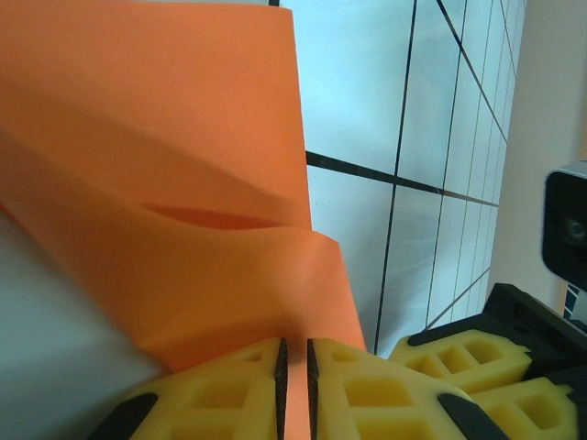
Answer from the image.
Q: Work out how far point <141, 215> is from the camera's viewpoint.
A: About 65 millimeters
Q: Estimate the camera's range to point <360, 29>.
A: About 126 millimeters
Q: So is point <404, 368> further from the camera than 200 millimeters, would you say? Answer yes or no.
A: No
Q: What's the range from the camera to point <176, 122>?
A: About 68 millimeters
